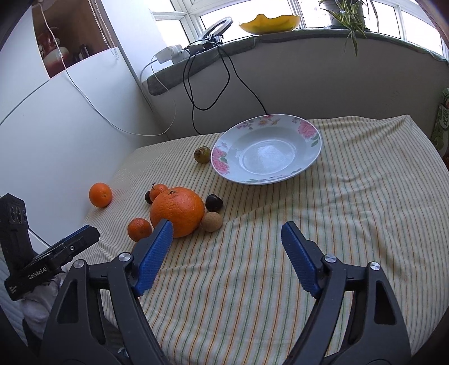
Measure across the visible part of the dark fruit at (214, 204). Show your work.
Physical span ≈ 2.4 cm
Edge pixels: (207, 197), (219, 209)
Apparent span = √((219 - 207)² + (209 - 197)²) = 17 px
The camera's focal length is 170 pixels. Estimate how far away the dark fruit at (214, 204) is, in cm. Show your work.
Distance = focal length × physical span / apparent span = 170 × 2.4 / 17 = 24.0 cm
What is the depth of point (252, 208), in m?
0.224
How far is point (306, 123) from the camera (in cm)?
25.8
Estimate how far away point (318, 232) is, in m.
0.164
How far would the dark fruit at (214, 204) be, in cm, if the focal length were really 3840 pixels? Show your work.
Distance = focal length × physical span / apparent span = 3840 × 2.4 / 17 = 542.1 cm
